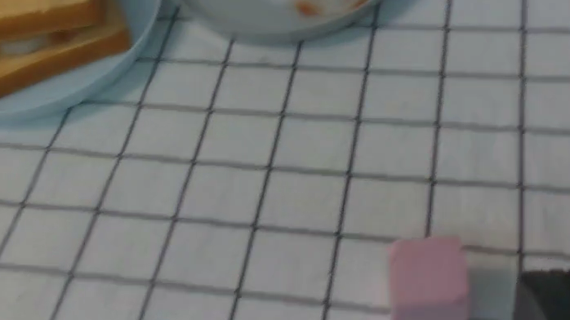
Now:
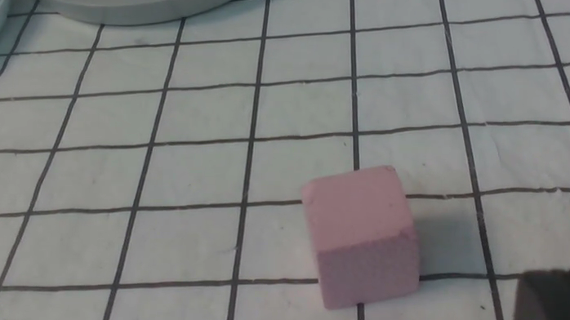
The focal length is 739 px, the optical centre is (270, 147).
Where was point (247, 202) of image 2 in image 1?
[340, 234]
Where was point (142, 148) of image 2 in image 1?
[262, 171]
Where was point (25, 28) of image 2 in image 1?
[170, 34]
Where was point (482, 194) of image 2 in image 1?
[525, 255]
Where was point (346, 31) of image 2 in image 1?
[437, 74]
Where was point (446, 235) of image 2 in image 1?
[491, 287]
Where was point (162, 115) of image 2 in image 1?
[279, 140]
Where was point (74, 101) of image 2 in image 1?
[209, 116]
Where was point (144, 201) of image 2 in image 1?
[261, 220]
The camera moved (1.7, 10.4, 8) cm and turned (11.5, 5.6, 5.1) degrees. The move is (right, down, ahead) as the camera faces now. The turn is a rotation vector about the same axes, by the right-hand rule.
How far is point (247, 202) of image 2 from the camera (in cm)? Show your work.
In image 1: (340, 234)
Lens distortion: small
Without the rotation = (340, 234) rotated by (-11.5, -5.6, -5.1) degrees = (283, 386)
Parallax in y = 386 - 202 = 184 px
Pixels from centre = 386 - 147 = 239 px
Depth = (focal length * move down - pixels from centre * move ahead) / parallax = (739 * 10.4 - 239 * 8) / 184 = (7685.6 - 1912) / 184 = 5773.6 / 184 = 31.4 cm
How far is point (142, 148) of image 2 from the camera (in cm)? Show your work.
In image 1: (262, 171)
Lens distortion: small
Without the rotation = (262, 171) rotated by (-11.5, -5.6, -5.1) degrees = (197, 327)
Parallax in y = 327 - 148 = 179 px
Pixels from centre = 327 - 147 = 180 px
Depth = (focal length * move down - pixels from centre * move ahead) / parallax = (739 * 10.4 - 180 * 8) / 179 = (7685.6 - 1440) / 179 = 6245.6 / 179 = 34.9 cm
